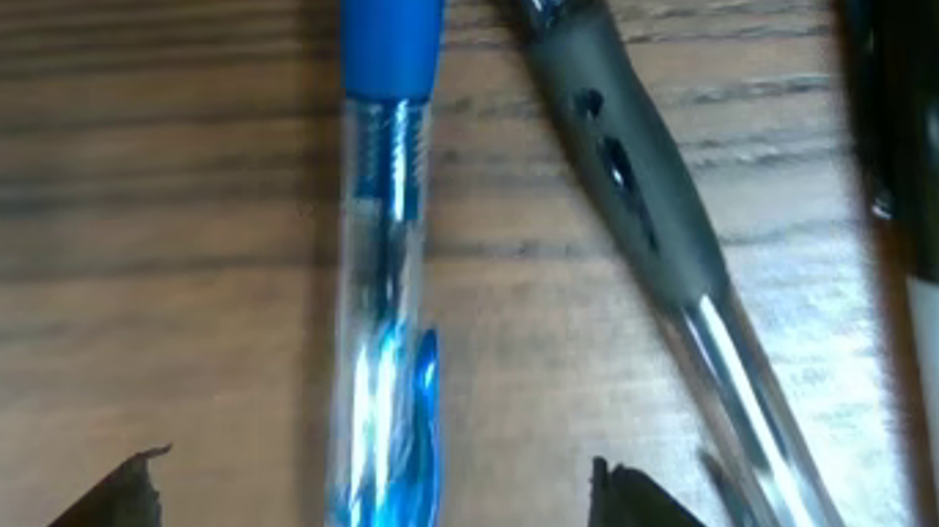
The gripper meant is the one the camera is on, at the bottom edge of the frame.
1. Which way should you move, and how far in each direction, so you point directly at the loose blue pen located at (391, 105) in millimetres? No need to be exact.
You'd go 1 millimeter right and 35 millimeters up.
2. Find: distance between gripper tips and the grey pen located at (652, 215). Give it in millimetres. No need to be exact.
Around 49 millimeters, I'd say.
3. The loose blue pen located at (391, 105) — how far ahead of the fingertips along the approach axis in millimetres? No need to be exact.
It's 29 millimeters.
